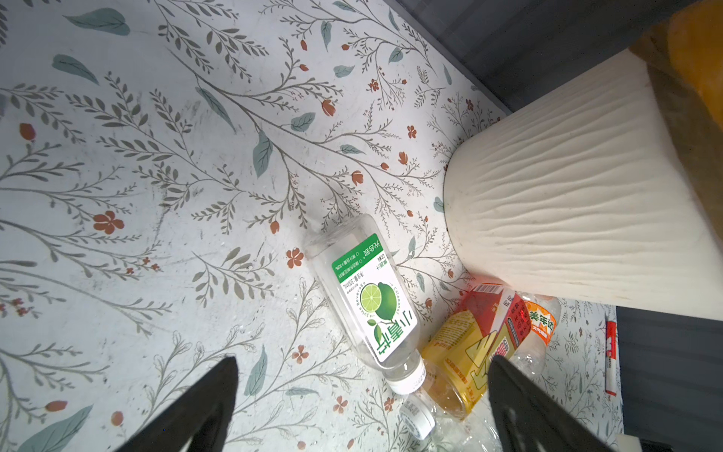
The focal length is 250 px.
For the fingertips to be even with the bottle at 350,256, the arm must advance 4.7 in.
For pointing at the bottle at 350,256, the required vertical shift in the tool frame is down.
